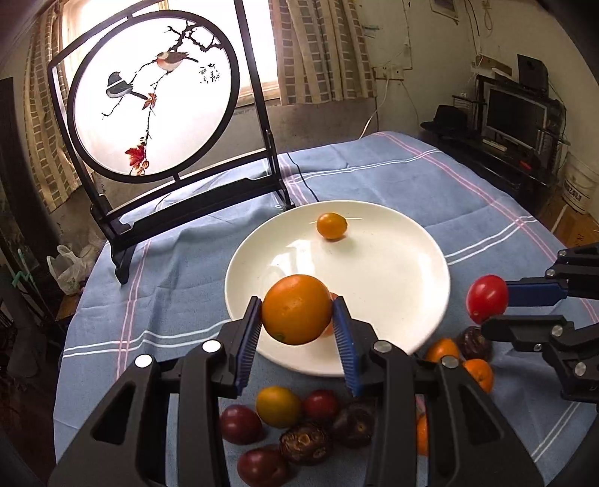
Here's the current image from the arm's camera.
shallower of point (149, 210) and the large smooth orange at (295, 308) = The large smooth orange at (295, 308).
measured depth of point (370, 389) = 6.4 centimeters.
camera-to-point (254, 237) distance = 31.2 centimeters.
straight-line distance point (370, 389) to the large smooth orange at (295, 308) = 5.2 centimeters.
